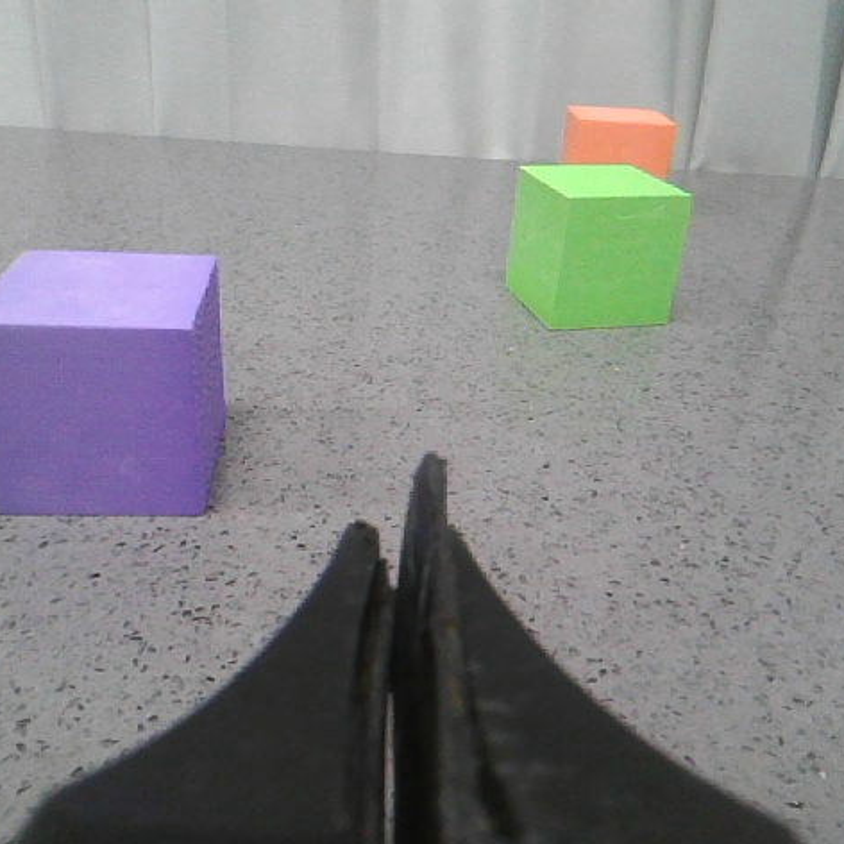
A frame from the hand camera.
width across the green cube at (x=598, y=227) (m) ... 0.082
